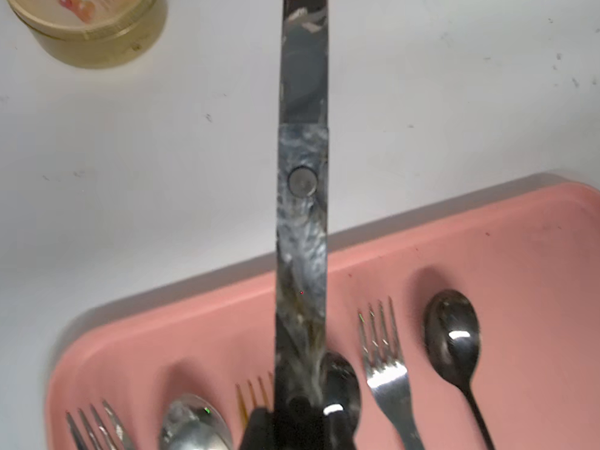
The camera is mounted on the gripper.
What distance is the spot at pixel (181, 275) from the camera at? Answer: About 25.9 centimeters.
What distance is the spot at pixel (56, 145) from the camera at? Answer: About 27.1 centimeters.
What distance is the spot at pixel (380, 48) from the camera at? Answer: About 31.7 centimeters.
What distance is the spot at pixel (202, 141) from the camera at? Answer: About 28.2 centimeters.
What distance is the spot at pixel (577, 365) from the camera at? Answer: About 27.1 centimeters.
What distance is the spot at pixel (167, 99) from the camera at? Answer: About 28.7 centimeters.
